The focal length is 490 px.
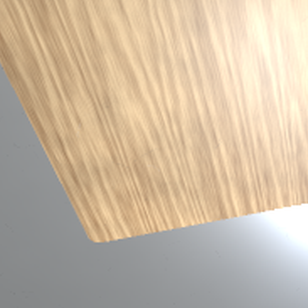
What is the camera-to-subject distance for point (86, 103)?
37.8 cm

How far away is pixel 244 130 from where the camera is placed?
395mm

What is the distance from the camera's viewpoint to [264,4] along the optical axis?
0.327 m

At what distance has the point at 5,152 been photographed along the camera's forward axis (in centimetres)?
40.9

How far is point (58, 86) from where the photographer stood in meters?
0.368
